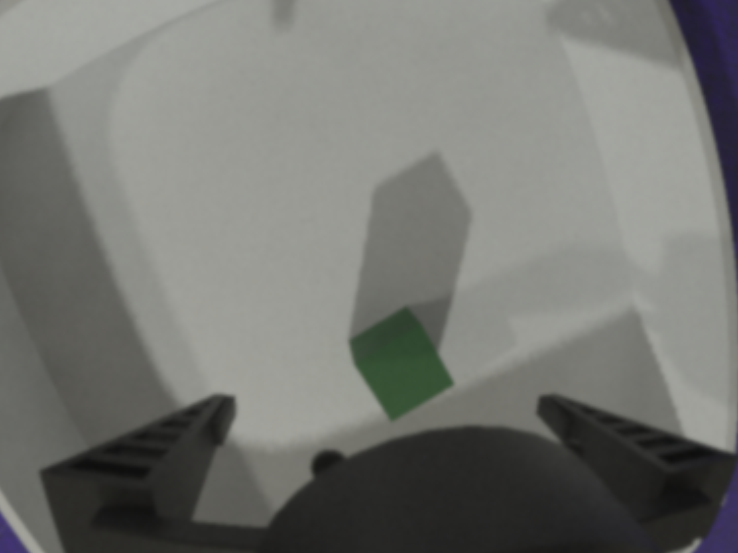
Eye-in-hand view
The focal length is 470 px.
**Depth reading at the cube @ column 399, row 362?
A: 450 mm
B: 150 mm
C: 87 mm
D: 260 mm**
B

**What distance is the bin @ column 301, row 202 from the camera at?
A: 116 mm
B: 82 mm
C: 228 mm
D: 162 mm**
D

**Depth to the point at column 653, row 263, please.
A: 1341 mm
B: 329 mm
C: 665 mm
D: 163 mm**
D

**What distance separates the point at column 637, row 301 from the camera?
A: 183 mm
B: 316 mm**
A

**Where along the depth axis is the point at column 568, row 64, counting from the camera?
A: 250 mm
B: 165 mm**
B

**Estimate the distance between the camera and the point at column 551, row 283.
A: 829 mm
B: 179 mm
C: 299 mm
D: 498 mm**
B

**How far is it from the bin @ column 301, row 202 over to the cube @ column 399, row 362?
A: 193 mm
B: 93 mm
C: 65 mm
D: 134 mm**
C

